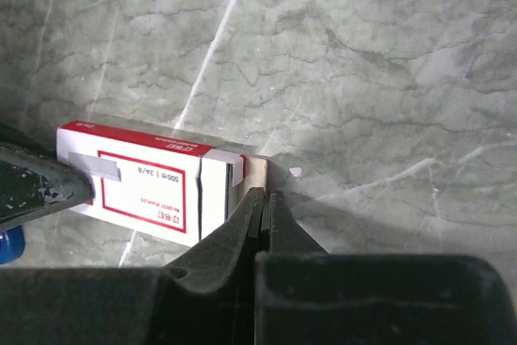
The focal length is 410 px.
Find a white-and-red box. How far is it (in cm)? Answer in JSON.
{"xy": [150, 185], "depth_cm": 15.9}
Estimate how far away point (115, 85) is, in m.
0.166
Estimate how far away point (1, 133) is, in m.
0.165
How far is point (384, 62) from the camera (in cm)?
12.6
